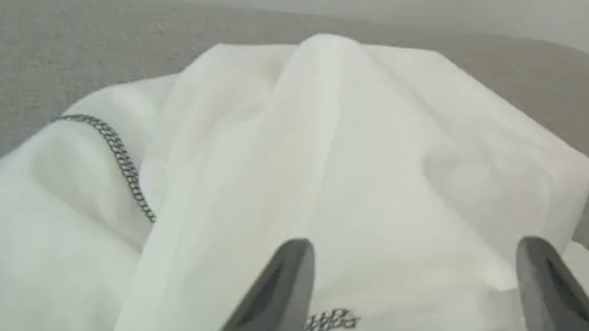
The camera sees point column 227, row 144 at a depth of 194 mm.
The picture puts point column 419, row 232 at a depth of 138 mm.
Point column 73, row 161 appears at a camera distance of 226 mm.
